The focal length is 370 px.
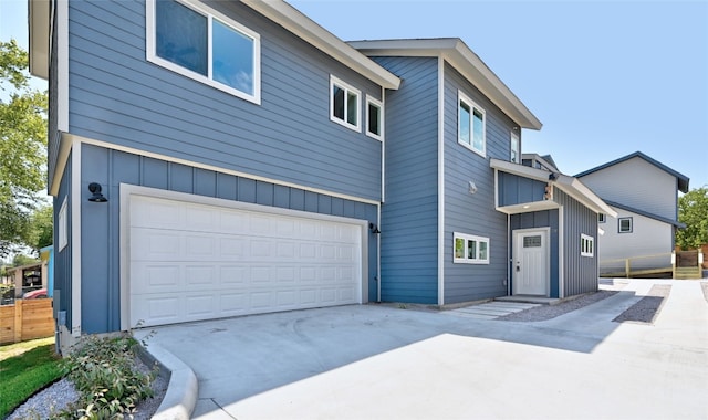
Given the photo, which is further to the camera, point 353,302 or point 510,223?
point 510,223

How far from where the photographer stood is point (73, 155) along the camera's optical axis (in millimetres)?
4910

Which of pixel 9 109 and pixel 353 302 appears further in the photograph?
pixel 9 109

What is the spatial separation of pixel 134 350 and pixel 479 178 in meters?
8.62

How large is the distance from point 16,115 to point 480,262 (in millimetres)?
18516

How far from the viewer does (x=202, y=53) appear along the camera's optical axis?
20.4ft

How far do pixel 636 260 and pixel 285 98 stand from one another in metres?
20.5

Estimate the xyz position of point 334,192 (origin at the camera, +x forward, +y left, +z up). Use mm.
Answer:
(8414, 435, 386)

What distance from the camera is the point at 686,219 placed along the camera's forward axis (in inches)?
1187

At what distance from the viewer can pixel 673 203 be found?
1998 centimetres

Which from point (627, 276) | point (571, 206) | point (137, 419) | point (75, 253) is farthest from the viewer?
point (627, 276)

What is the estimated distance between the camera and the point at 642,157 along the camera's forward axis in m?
20.6

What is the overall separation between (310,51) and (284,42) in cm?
68

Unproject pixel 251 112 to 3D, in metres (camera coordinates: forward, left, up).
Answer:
(6.83, 1.87, 1.79)

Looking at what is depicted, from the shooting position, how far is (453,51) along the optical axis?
28.1 ft

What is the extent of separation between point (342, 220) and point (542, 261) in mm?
5982

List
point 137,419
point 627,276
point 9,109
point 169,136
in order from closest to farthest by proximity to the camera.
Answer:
point 137,419
point 169,136
point 9,109
point 627,276

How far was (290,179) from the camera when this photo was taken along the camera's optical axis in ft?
24.5

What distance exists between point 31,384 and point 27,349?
21.3ft

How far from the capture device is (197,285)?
609 cm

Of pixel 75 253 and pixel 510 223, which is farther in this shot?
pixel 510 223

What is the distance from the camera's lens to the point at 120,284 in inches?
202

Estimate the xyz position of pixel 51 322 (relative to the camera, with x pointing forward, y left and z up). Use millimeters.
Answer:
(10578, 8555, -3175)
